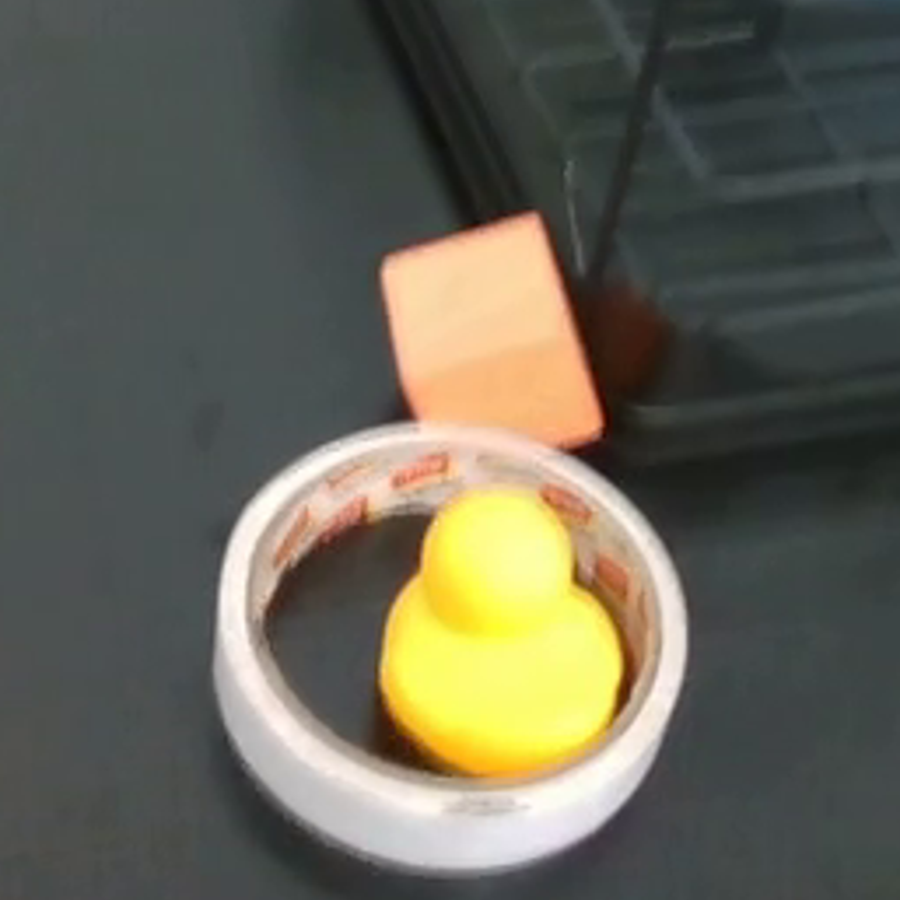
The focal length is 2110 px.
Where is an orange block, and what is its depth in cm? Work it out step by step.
Position in the image: (485, 337)
Endpoints: (453, 234), (510, 429)
Size in pixels = √((510 - 453)² + (429 - 234)²) = 203 px
Real size ≈ 4.6 cm
Depth = focal length · real size / size in pixels = 2110 · 4.6 / 203 = 47.8 cm
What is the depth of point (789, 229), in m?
0.56
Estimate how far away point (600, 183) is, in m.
0.56
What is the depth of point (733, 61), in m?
0.61
